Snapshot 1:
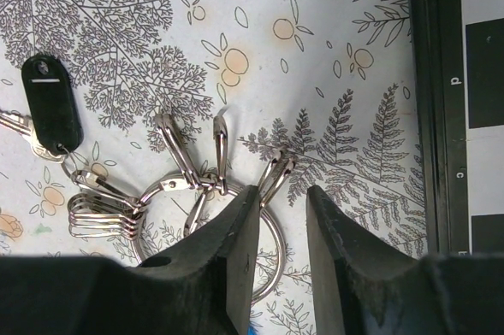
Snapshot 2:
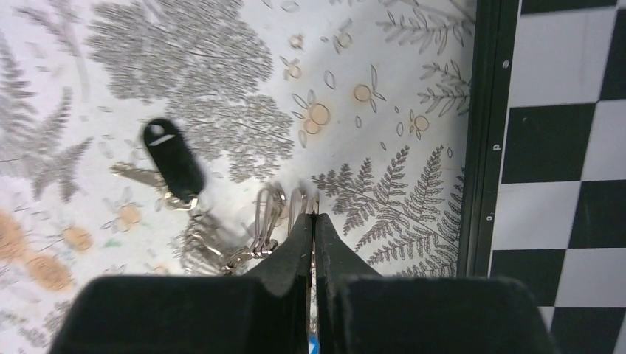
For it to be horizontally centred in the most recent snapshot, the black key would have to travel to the right.
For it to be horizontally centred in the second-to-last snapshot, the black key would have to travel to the right.
